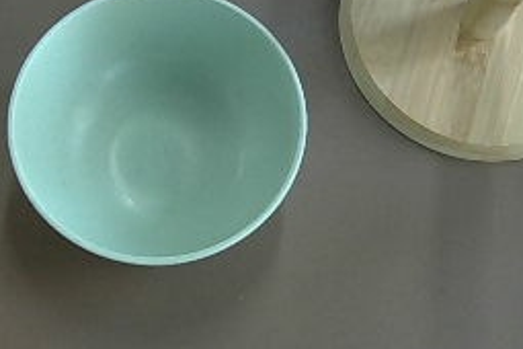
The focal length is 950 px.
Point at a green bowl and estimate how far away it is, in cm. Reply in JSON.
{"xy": [156, 107], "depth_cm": 47.4}
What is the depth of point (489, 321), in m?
0.463
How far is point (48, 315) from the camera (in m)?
0.456
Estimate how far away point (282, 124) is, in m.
0.439
